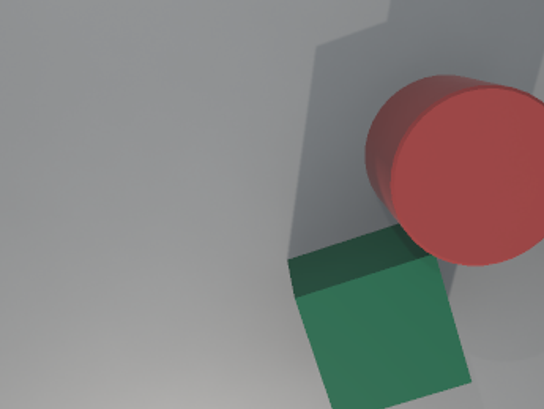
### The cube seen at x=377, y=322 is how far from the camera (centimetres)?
20.5

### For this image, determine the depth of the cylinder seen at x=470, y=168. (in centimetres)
19.1

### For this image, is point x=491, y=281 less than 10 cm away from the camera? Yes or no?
no

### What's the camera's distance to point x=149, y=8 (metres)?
0.223

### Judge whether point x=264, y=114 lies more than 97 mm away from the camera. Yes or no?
yes

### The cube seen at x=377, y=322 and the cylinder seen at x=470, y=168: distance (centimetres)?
4.4

